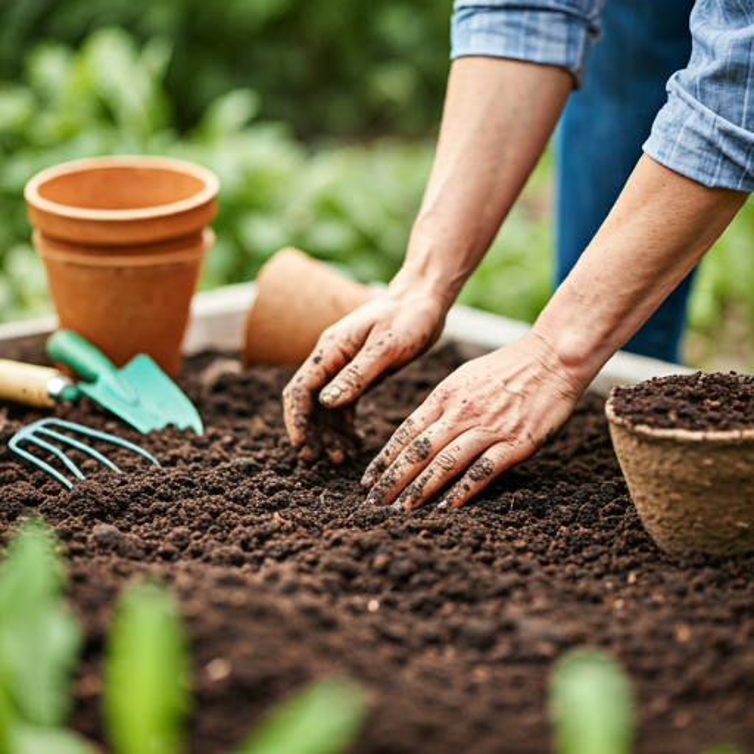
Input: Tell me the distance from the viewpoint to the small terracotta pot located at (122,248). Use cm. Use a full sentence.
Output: Seen from the camera, the small terracotta pot located at (122,248) lies at a depth of 94.4 centimetres.
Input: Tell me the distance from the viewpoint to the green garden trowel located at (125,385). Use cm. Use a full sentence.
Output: Seen from the camera, the green garden trowel located at (125,385) lies at a depth of 93.8 centimetres.
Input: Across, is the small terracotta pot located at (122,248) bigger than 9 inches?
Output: No
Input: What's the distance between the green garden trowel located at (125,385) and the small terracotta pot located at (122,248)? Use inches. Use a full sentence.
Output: Measured in 3D, the distance from the green garden trowel located at (125,385) to the small terracotta pot located at (122,248) is 3.8 inches.
